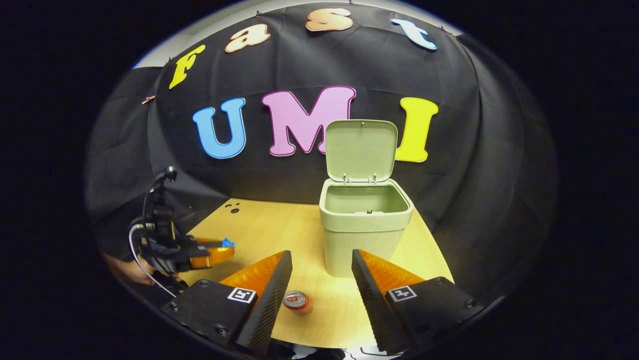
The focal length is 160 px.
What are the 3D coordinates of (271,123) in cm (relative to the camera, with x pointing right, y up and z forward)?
(-18.7, 27.4, 56.4)

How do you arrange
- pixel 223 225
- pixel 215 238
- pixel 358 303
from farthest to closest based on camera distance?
pixel 223 225
pixel 215 238
pixel 358 303

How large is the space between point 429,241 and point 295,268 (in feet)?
1.688

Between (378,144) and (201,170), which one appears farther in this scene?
(201,170)

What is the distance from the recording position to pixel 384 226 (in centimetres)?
29.3

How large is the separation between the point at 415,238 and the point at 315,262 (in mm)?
397

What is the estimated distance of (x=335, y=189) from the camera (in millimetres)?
473

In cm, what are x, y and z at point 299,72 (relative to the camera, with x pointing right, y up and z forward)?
(-7.3, 46.0, 43.7)

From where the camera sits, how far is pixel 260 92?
1.604ft

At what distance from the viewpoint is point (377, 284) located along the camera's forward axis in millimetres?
84

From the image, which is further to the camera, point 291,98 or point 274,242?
point 274,242

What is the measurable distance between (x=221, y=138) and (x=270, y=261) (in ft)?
2.345

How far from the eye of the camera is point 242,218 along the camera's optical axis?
2.430 feet

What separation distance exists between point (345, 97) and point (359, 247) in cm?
52.3

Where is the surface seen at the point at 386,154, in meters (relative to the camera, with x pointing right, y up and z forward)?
(0.179, 0.097, 0.401)

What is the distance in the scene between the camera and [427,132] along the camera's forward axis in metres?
0.481

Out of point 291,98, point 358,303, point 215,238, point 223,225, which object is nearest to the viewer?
point 358,303

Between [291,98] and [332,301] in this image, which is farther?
[291,98]

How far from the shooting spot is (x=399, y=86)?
41.2cm

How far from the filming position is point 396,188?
1.286ft

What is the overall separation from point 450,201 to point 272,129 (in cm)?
91.1

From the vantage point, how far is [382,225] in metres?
0.292

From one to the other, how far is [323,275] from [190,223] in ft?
3.113
